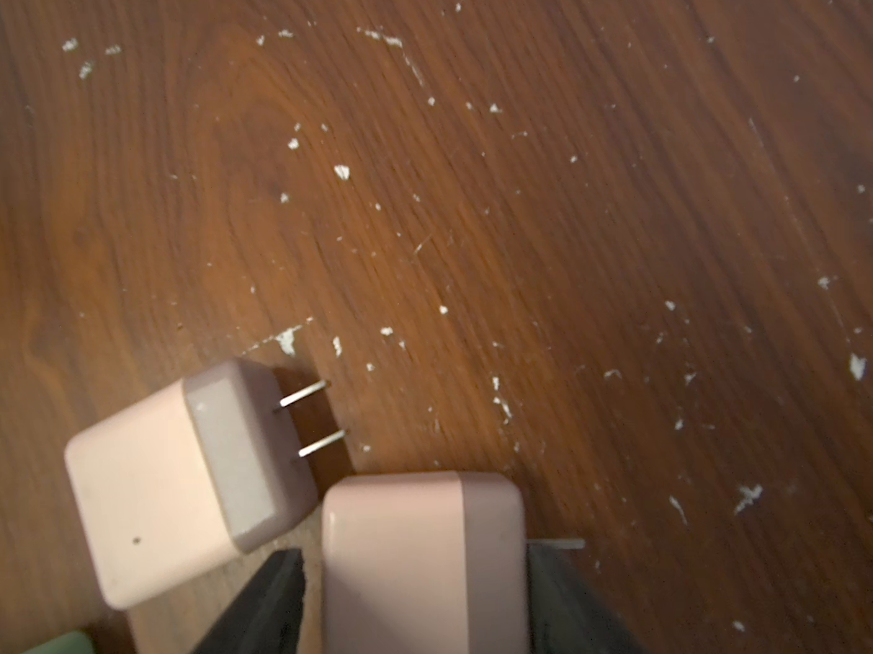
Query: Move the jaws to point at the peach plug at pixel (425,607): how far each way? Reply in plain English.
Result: Along its own axes, the gripper should go toward the peach plug at pixel (425,607) by 0.3 centimetres to the right and 0.0 centimetres down.
